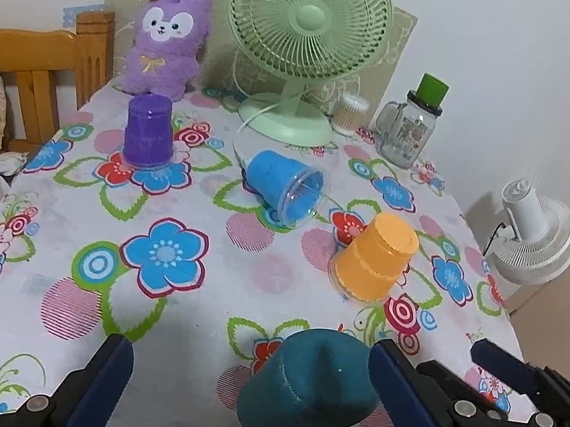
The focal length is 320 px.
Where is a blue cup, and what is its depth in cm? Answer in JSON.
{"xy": [289, 185], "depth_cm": 32.3}
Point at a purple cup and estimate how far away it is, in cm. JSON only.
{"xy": [147, 140], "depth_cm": 34.9}
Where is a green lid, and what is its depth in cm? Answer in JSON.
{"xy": [431, 91], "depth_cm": 44.4}
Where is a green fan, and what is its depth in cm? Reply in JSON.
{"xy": [310, 7], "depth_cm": 30.1}
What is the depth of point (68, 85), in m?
0.554
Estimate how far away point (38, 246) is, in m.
0.271
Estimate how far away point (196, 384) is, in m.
0.231
